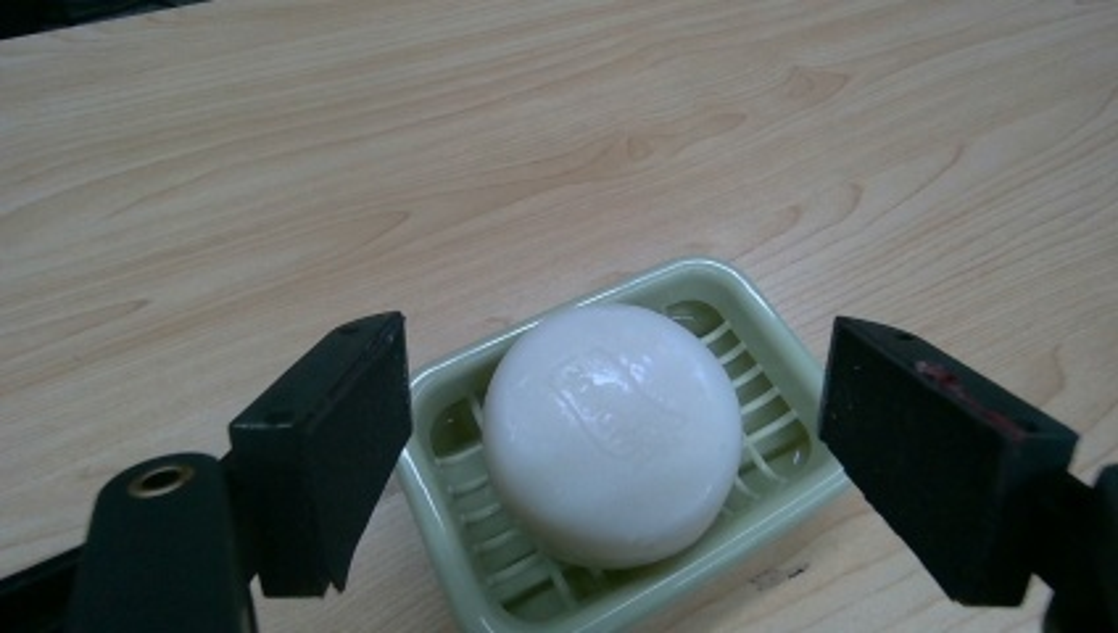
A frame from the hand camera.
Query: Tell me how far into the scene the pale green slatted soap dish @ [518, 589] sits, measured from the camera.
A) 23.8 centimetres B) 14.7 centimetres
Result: B
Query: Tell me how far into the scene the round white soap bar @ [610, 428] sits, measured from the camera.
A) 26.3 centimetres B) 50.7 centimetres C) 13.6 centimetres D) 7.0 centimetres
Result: C
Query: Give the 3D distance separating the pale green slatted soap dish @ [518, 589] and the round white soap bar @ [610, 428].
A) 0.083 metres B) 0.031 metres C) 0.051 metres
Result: C
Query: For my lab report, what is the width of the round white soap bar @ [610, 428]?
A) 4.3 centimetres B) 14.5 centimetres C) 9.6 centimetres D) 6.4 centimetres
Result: D
